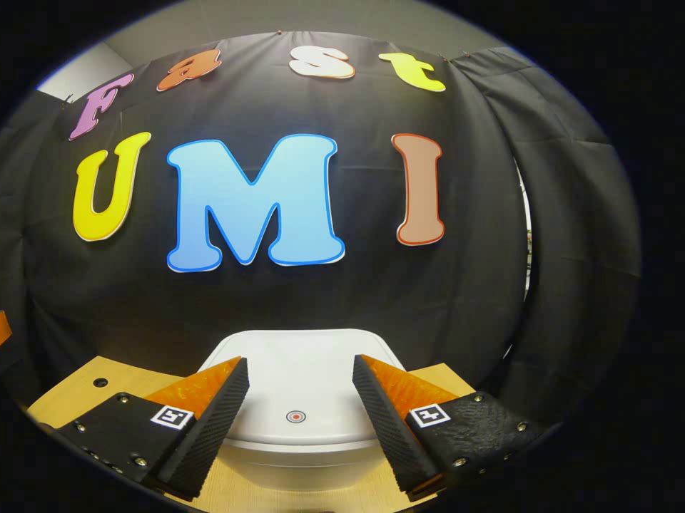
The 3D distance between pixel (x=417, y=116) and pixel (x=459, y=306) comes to 0.585 metres.
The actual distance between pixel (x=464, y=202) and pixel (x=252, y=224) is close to 0.515 metres.
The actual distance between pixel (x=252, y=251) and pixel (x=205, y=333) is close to 0.240 metres.
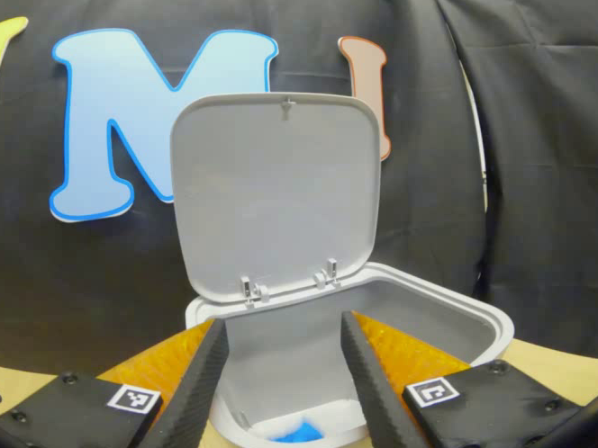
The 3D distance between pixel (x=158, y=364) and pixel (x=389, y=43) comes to 0.833 metres.
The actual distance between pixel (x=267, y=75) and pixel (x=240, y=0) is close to 0.205 metres.
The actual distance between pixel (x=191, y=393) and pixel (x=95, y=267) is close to 0.388 metres.
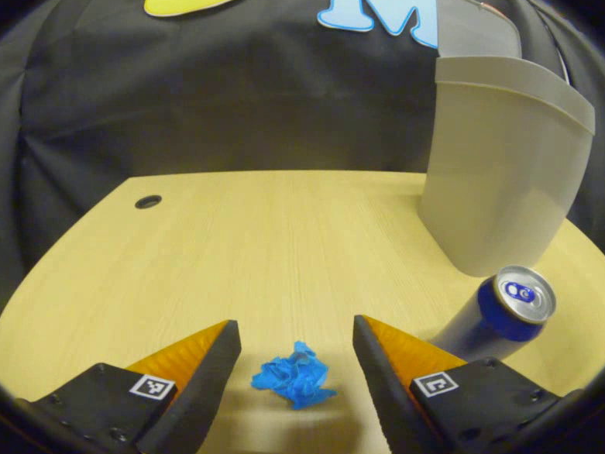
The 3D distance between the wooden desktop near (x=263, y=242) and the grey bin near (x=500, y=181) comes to 0.314 metres.
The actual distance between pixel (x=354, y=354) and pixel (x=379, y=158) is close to 0.513 metres.
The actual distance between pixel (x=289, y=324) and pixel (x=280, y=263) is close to 0.096 metres.
